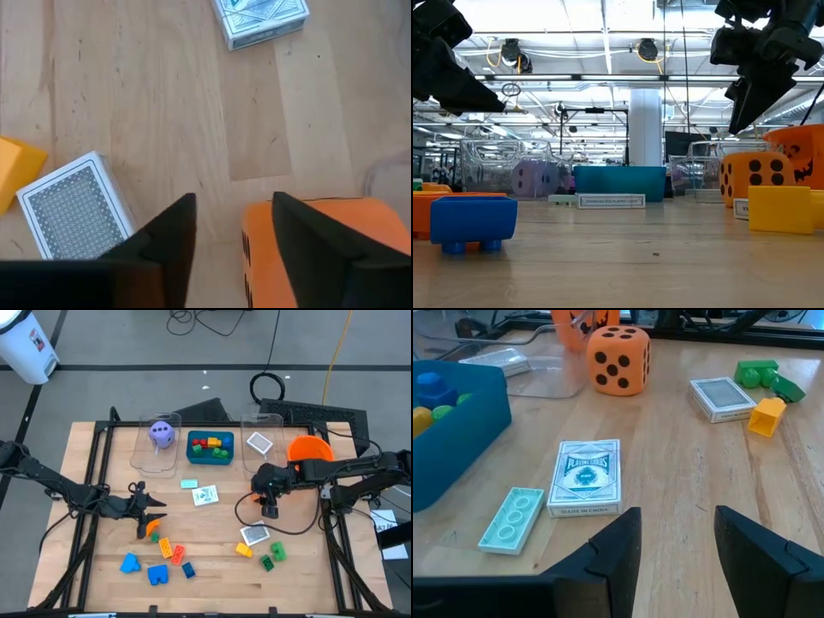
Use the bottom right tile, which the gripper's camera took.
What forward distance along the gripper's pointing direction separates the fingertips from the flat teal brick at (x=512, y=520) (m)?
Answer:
0.112 m
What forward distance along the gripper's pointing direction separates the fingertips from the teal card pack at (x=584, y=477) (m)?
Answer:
0.152 m
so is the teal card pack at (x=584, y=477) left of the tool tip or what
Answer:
Yes
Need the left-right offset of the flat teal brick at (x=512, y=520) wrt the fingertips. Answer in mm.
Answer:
131 mm left
